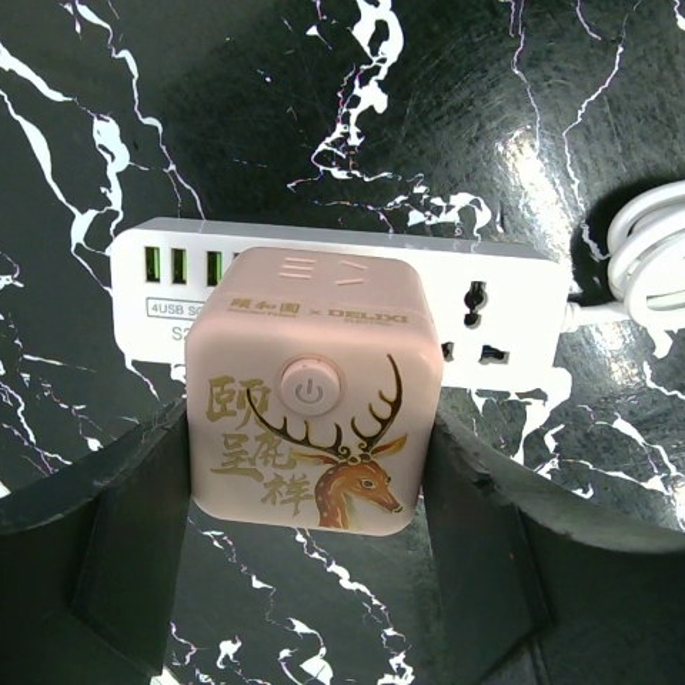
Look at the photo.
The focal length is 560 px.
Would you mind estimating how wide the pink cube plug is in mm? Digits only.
55

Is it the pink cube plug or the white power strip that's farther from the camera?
white power strip

